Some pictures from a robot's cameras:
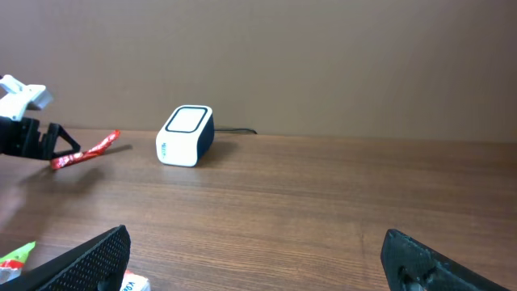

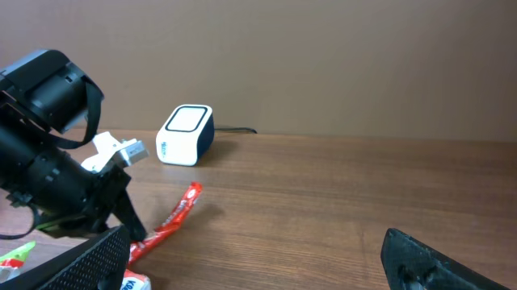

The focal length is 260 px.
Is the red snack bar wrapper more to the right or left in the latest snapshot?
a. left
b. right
a
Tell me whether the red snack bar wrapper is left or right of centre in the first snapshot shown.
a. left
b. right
a
